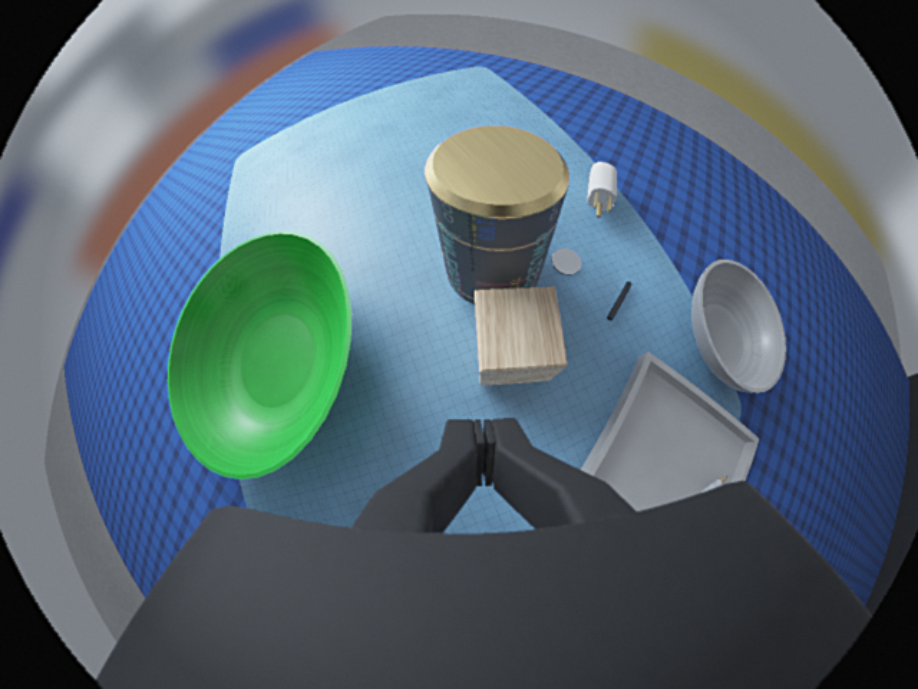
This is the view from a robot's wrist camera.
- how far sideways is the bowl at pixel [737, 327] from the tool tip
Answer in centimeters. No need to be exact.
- Probably 25 centimeters right.
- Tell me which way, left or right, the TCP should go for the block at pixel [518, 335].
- Right, as far as I can tell.
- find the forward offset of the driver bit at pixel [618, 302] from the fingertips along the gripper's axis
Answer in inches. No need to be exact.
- 5 inches or so.
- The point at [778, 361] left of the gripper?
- no
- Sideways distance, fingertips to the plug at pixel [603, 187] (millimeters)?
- Close to 121 millimeters right.
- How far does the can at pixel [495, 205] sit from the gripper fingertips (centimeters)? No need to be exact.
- Approximately 10 centimeters.
